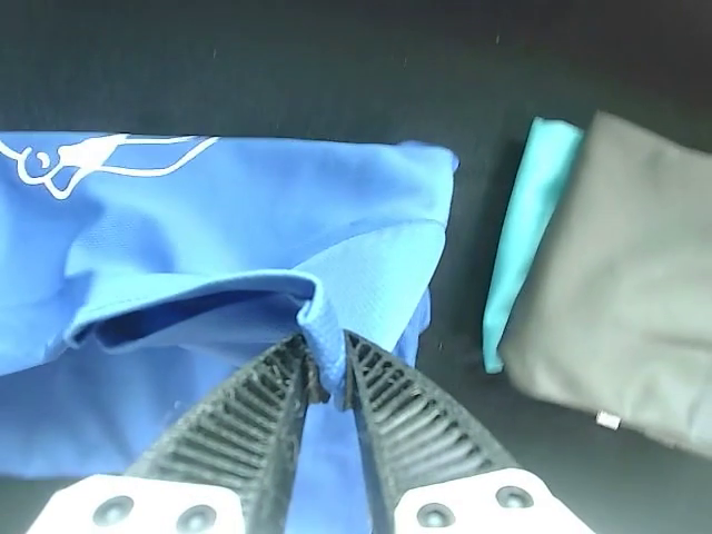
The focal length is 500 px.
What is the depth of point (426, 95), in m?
0.315
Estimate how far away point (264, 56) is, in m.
0.309
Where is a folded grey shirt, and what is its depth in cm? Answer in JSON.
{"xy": [623, 313], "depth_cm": 24.3}
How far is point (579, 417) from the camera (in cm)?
30.1
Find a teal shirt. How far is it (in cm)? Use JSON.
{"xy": [528, 223], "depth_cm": 28.5}
